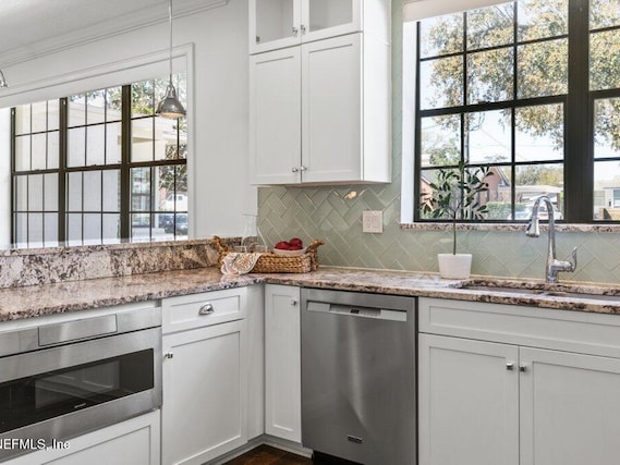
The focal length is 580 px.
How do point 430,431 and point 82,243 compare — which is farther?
point 82,243

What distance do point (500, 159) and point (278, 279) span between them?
1273 millimetres

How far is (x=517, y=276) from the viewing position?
2743 mm

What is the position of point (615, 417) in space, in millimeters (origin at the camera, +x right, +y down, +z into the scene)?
(1027, 624, 1963)

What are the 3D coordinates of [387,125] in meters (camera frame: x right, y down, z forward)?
(0.41, -0.57, 3.07)

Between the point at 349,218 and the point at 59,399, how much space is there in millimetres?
1831

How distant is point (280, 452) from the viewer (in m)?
2.87

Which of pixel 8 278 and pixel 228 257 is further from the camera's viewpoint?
pixel 228 257

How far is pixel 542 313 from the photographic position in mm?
2099

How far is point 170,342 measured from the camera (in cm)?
235

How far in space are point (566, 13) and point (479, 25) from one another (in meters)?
0.41

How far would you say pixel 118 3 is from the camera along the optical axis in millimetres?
4155

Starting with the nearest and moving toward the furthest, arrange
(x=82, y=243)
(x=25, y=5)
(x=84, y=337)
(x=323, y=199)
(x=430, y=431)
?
(x=84, y=337)
(x=430, y=431)
(x=82, y=243)
(x=323, y=199)
(x=25, y=5)

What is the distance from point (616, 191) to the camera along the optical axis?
263 centimetres

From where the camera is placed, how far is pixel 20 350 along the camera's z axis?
1.80 m

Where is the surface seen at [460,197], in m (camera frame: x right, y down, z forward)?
(0.78, -0.18, 3.00)

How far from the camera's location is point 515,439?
2.16m

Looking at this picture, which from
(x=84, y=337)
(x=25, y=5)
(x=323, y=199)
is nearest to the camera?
(x=84, y=337)

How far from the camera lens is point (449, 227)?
294cm

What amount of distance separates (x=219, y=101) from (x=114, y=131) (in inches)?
61.7

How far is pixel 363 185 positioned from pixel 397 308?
975mm

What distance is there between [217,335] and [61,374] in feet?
2.58

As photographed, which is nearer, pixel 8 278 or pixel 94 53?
pixel 8 278
